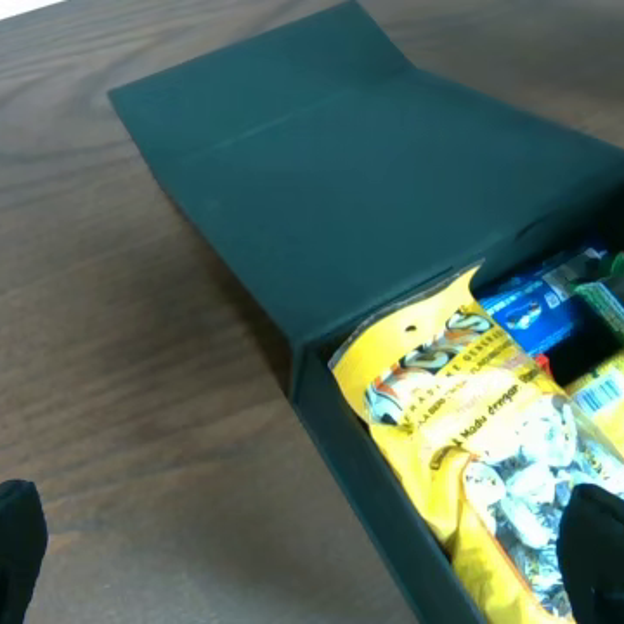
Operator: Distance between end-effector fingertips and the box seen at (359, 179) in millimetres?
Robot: 233mm
